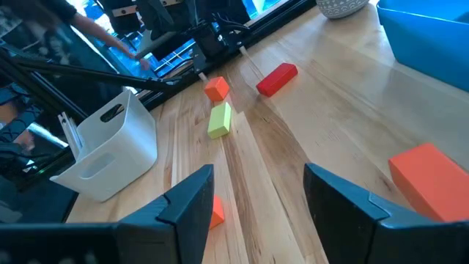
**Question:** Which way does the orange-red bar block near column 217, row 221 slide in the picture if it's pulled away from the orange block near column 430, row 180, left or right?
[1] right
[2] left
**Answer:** 2

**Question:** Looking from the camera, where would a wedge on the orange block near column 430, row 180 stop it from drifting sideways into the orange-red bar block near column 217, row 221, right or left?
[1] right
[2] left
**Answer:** 2

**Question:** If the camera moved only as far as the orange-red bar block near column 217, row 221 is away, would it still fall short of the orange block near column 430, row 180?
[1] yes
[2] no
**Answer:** 2

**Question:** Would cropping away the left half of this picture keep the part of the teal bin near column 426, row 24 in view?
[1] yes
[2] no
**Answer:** 1

